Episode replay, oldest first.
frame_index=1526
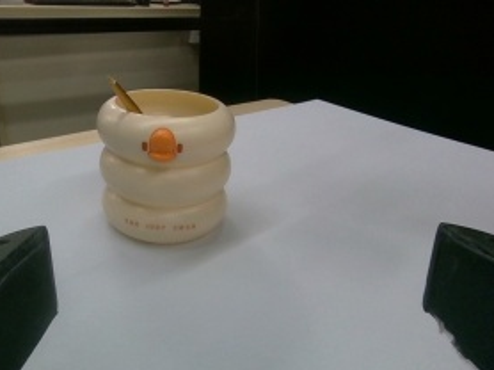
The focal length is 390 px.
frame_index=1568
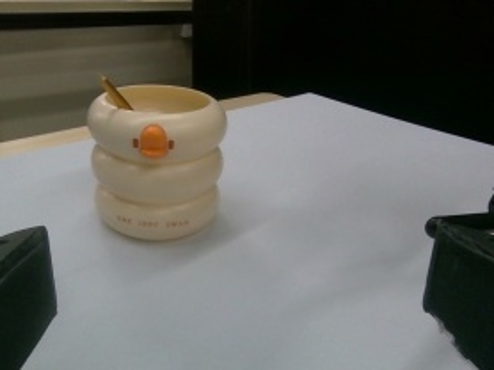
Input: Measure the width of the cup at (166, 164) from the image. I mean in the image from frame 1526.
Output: The cup at (166, 164) is roughly 0.098 m across.
